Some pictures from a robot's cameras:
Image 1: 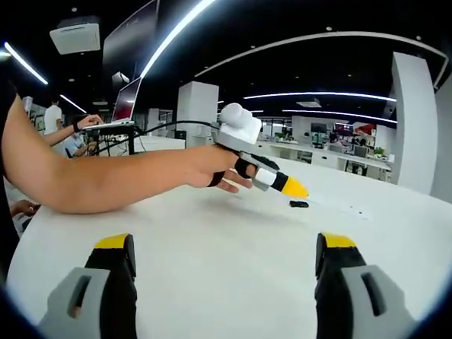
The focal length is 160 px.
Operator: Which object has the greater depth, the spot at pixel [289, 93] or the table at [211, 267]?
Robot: spot at pixel [289, 93]
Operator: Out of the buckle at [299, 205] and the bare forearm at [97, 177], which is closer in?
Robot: bare forearm
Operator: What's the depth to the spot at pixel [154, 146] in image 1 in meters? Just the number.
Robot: 1.927
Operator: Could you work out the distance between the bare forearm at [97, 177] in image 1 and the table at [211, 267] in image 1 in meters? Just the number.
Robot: 0.212
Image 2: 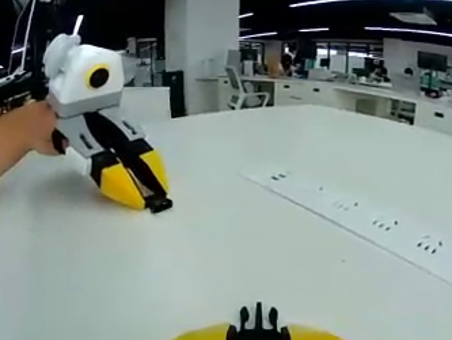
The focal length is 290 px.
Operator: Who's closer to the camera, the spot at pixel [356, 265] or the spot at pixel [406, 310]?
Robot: spot at pixel [406, 310]
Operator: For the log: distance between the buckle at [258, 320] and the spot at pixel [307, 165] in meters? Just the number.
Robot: 0.247
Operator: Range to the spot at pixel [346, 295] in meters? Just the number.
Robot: 0.140
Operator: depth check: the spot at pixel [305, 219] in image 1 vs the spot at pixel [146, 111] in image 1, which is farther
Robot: spot at pixel [146, 111] in image 1
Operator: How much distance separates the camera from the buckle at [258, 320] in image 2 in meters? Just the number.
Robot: 0.125
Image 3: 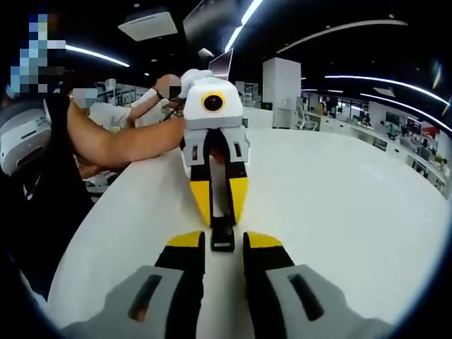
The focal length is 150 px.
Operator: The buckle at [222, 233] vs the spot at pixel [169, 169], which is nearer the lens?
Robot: buckle at [222, 233]
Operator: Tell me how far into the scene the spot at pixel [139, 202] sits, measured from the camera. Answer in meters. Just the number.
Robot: 0.183
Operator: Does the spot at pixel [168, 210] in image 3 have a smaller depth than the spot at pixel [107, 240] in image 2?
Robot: yes
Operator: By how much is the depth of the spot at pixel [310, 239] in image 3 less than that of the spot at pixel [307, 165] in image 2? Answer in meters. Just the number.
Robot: 0.220
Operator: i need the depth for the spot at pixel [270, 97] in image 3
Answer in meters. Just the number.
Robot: 4.355
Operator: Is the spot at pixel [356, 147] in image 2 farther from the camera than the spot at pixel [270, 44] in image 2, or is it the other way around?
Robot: spot at pixel [270, 44] in image 2
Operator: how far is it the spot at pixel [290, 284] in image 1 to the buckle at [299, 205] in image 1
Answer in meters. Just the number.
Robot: 0.206
